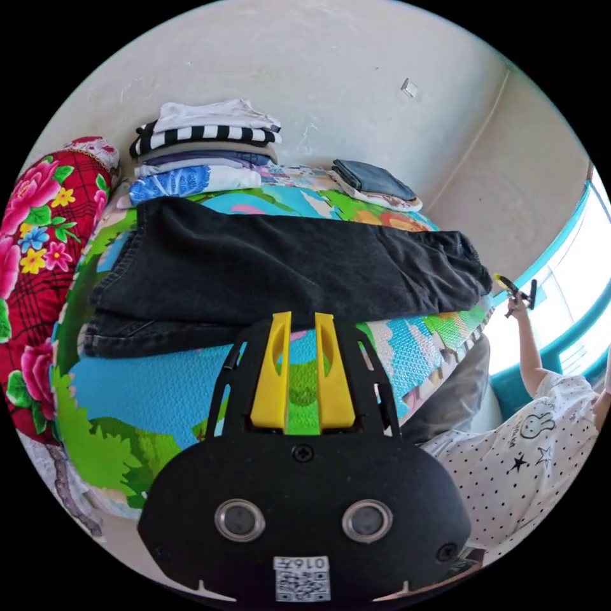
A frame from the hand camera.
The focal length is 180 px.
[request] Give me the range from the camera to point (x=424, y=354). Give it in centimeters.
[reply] Depth: 37.2 centimeters.
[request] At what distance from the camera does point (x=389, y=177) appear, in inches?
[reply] The camera is 34.3 inches from point (x=389, y=177).
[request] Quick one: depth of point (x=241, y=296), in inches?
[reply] Maybe 12.2 inches.
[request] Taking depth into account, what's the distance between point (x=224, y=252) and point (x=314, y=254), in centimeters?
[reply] approx 21.1 centimeters
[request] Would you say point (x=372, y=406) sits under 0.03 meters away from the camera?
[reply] No.
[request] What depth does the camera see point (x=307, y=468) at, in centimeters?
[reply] That's 4.2 centimeters.
